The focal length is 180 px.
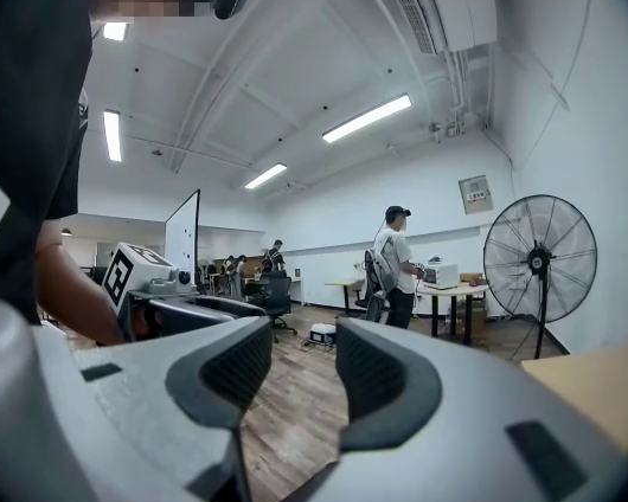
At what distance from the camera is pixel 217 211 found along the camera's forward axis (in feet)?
14.15

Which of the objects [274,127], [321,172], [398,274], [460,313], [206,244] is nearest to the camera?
[398,274]

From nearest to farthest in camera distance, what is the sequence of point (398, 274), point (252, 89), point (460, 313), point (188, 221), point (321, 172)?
point (188, 221) < point (398, 274) < point (252, 89) < point (460, 313) < point (321, 172)

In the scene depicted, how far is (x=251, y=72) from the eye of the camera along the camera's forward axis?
154.8 cm

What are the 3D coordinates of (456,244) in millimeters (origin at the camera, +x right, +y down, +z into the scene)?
(2409, -65, 2602)

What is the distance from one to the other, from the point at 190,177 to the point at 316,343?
4758mm

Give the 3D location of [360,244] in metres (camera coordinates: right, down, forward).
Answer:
(1.001, -0.131, 3.776)

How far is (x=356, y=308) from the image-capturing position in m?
3.81

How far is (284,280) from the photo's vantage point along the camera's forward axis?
3.27 m

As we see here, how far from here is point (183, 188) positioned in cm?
367.5

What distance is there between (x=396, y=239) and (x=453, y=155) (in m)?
2.45

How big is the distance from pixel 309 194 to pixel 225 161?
7.311ft

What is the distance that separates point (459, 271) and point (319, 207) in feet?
10.69

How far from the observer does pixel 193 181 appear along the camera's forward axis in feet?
12.62

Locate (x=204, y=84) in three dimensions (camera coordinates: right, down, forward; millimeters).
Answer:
(-1505, -2289, 1603)

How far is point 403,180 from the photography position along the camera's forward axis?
308.0 cm

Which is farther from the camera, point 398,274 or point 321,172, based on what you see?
point 321,172

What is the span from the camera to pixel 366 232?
3.62 meters

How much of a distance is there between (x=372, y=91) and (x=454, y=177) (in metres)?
1.96

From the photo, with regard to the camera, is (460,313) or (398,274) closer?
(398,274)

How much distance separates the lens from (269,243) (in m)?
5.45

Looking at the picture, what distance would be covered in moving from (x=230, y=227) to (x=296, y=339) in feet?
11.17

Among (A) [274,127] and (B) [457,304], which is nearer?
(B) [457,304]
